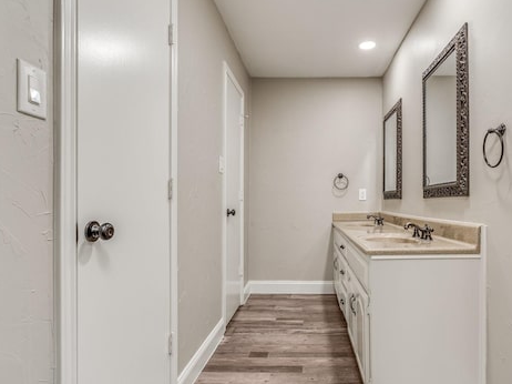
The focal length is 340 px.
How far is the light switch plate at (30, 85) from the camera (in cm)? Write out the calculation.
Opposite edges: (31, 63), (31, 116)
Actual span: about 12.5 cm
Span in pixels = 116 - 63 = 53 px
Distance from the camera = focal length * actual span / span in pixels = 340 * 12.5 / 53 = 80.2 cm
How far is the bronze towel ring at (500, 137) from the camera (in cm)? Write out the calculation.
Opposite edges: (499, 124), (496, 167)
Actual span: about 18.0 cm
Span in pixels = sqrt((499 - 496)^2 + (167 - 124)^2) = 43 px
Distance from the camera = focal length * actual span / span in pixels = 340 * 18.0 / 43 = 142.3 cm
